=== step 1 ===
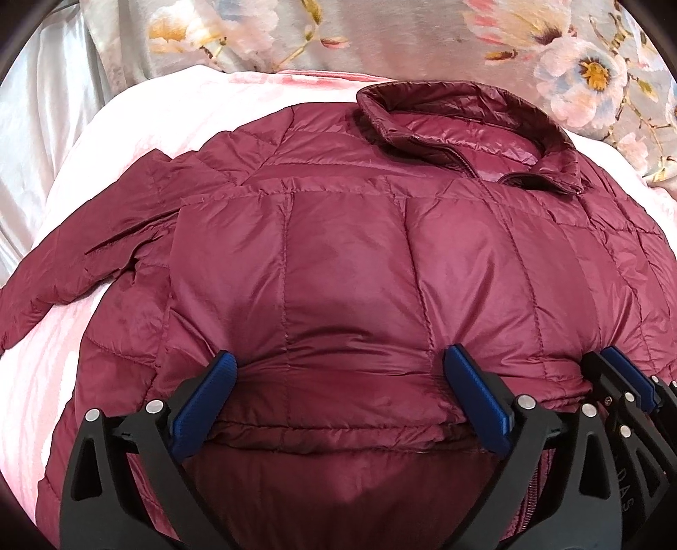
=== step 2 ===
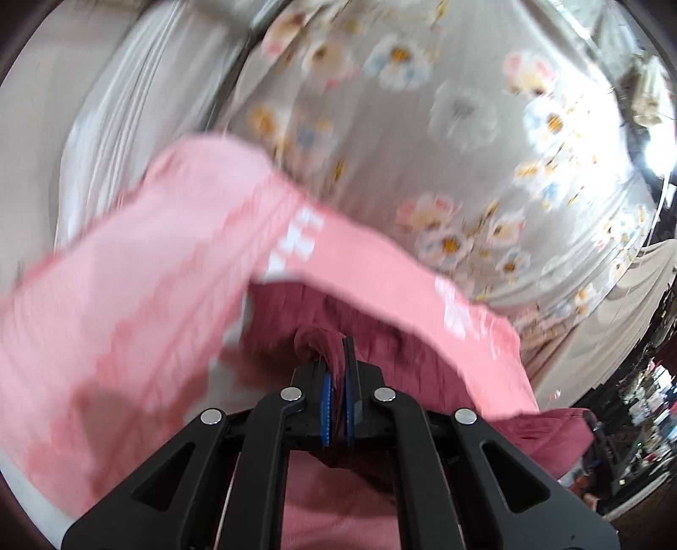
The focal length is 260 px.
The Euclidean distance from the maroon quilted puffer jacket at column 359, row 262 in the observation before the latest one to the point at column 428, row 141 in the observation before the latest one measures 5.1 inches.
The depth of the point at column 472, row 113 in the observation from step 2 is 21.5 inches.
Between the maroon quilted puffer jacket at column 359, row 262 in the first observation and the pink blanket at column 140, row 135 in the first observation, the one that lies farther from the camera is the pink blanket.
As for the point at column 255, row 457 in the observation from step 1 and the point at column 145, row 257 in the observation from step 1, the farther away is the point at column 145, row 257 in the observation from step 1.
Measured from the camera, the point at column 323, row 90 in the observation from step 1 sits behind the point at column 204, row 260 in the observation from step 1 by 7.9 inches.
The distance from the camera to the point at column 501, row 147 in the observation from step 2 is 23.3 inches.
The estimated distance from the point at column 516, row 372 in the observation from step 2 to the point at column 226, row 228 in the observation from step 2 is 43.3 inches.
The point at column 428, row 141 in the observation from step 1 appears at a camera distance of 6.8 inches.
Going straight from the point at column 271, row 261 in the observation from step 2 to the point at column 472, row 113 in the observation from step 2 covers 25.9 inches.
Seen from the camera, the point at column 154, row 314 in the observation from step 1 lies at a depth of 4.4 inches.
